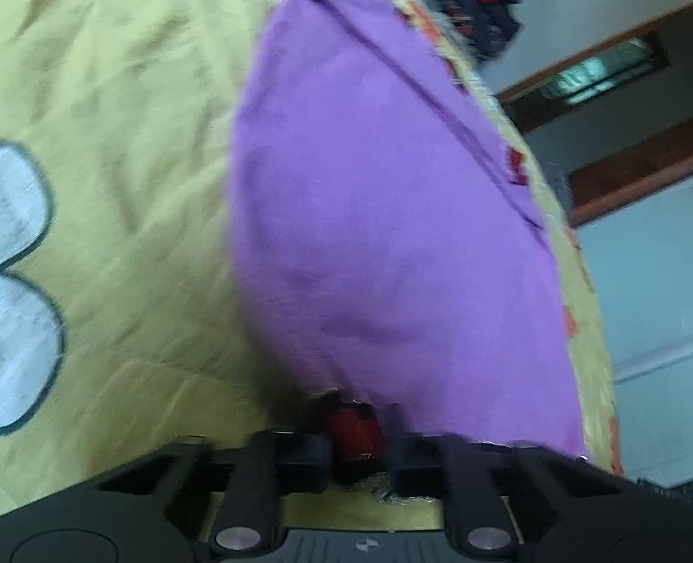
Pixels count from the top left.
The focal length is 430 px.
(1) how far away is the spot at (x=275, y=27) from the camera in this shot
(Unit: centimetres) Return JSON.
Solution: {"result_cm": 22.6}
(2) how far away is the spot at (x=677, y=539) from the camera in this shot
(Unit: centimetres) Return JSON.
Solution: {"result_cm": 4.3}
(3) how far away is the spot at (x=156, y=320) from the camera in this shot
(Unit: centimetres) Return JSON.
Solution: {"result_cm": 11.8}
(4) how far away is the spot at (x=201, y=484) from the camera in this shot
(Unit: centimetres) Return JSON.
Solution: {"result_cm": 8.3}
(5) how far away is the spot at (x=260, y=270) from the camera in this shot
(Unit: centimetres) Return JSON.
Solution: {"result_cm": 15.5}
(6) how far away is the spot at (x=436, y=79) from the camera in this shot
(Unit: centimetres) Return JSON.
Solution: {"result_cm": 43.7}
